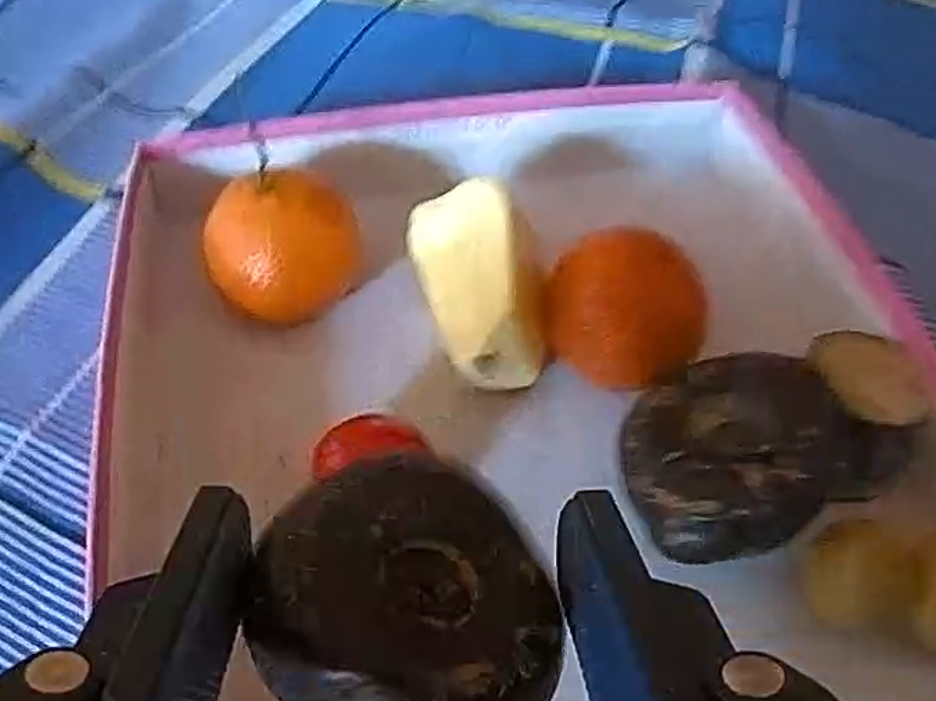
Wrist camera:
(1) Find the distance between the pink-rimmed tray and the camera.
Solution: Depth: 185 mm.
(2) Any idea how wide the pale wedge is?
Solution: 29 mm
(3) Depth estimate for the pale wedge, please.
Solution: Estimated at 193 mm.
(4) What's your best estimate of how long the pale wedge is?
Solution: Maybe 52 mm.
